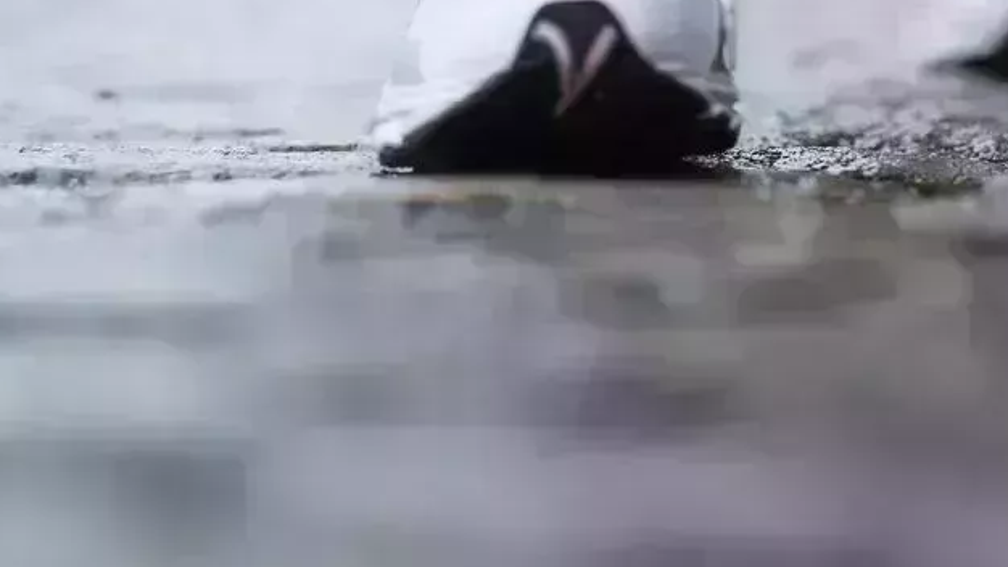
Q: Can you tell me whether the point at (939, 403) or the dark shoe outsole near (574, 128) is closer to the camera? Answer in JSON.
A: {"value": "point at (939, 403)"}
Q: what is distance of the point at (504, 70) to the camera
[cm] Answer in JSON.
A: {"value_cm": 67.8}
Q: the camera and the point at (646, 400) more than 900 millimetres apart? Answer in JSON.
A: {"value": false}
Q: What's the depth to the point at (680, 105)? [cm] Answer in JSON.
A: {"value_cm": 69.8}
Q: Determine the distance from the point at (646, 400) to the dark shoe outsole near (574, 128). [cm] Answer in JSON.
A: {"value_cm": 17.8}
